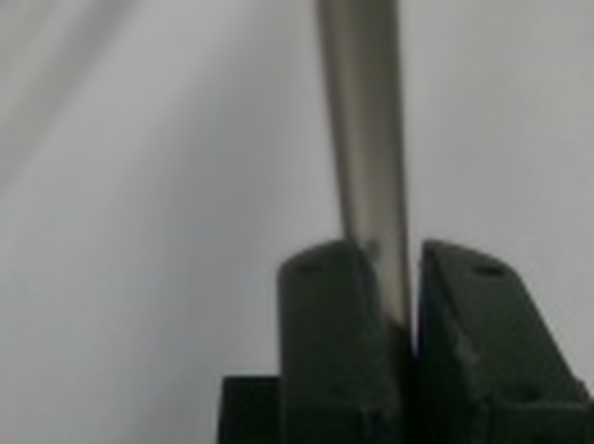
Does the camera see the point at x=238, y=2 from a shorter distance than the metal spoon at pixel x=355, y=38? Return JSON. {"value": false}
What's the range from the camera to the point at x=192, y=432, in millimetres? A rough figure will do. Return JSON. {"value_mm": 168}
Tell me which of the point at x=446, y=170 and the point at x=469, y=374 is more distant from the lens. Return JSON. {"value": "point at x=446, y=170"}
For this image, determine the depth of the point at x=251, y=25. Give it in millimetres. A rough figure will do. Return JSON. {"value_mm": 220}
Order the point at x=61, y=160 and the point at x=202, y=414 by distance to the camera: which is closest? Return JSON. {"value": "point at x=202, y=414"}
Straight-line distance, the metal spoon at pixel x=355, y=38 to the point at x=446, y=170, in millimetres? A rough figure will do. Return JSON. {"value_mm": 80}
